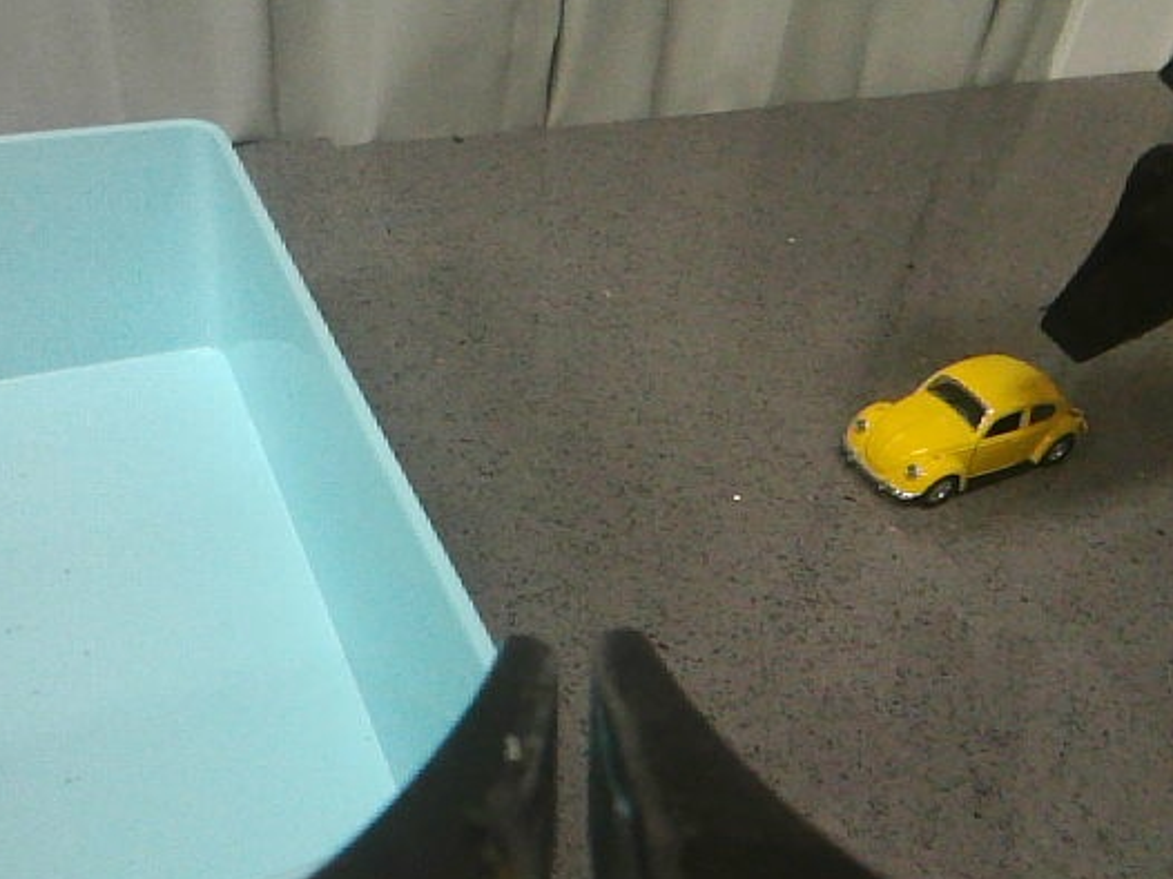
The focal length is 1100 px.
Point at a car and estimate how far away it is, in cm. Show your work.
Position in the image: (989, 413)
Opposite edges: (856, 464), (1062, 393)
Apparent size = √((1062 - 856)² + (464 - 393)²) = 218 px
True size ≈ 9.3 cm
Depth = focal length × true size / apparent size = 1100 × 9.3 / 218 = 46.9 cm
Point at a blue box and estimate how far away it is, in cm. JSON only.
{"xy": [172, 632], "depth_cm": 36.6}
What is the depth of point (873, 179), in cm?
69.1
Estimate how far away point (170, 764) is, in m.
0.330
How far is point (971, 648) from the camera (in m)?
0.400
